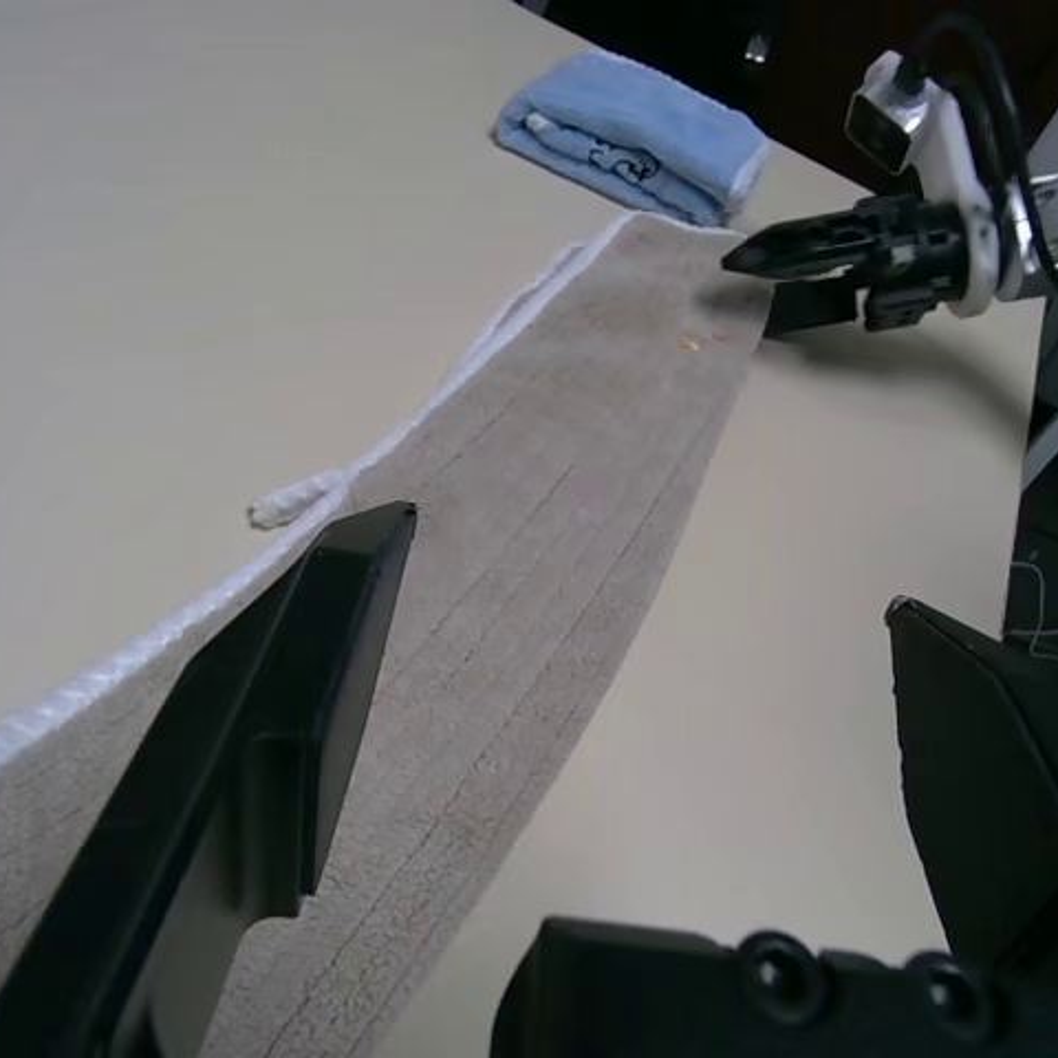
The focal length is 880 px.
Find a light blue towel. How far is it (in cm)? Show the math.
Location: (602, 120)
Edge pixels: (529, 84), (750, 190)
Apparent size = sqrt((750 - 529)^2 + (190 - 84)^2) = 245 px
Actual size: about 13.2 cm
Distance from the camera = focal length * actual size / apparent size = 880 * 13.2 / 245 = 47.4 cm
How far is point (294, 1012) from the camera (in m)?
0.187
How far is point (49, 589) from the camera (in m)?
0.238
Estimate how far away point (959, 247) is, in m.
0.393
